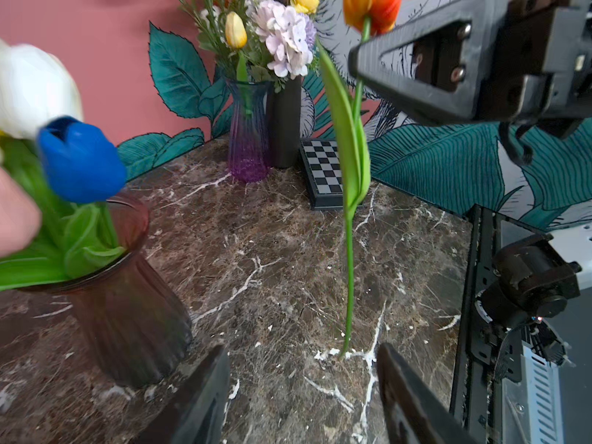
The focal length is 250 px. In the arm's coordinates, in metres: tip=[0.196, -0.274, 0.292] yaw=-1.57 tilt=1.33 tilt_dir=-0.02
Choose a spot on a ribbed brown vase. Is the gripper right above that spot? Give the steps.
Ribbed brown vase: at (130, 313)
Where the gripper would land: below the image
Gap right in the image ≈ -0.148 m
Gap up in the image ≈ 0.083 m
Image right, in the arm's axes = (cos(yaw), sin(yaw)) = (cos(-1.57), sin(-1.57)) = (0.001, -1.000)
Image up, in the arm's axes = (-sin(yaw), cos(yaw)) = (1.000, 0.001)
Move = gap right × image right + gap up × image up = -0.148 × (0.001, -1.000) + 0.083 × (1.000, 0.001) = (0.083, 0.148) m
New position = tip + move = (0.196, -0.274) + (0.083, 0.148) = (0.279, -0.126) m
Distance to move = √(0.083² + 0.148²) = 0.170 m
Lined up (within 0.02 m)? 0.170 ≥ 0.02, so no
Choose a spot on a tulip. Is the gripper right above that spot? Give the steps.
Tulip: at (32, 90)
Where the gripper would land: below the image
Gap right in the image ≈ -0.138 m
Gap up in the image ≈ 0.091 m
Image right, in the arm's axes = (cos(yaw), sin(yaw)) = (cos(-1.57), sin(-1.57)) = (0.001, -1.000)
Image up, in the arm's axes = (-sin(yaw), cos(yaw)) = (1.000, 0.001)
Move = gap right × image right + gap up × image up = -0.138 × (0.001, -1.000) + 0.091 × (1.000, 0.001) = (0.091, 0.138) m
New position = tip + move = (0.196, -0.274) + (0.091, 0.138) = (0.287, -0.136) m
Distance to move = √(0.091² + 0.138²) = 0.165 m
Lined up (within 0.02 m)? 0.165 ≥ 0.02, so no
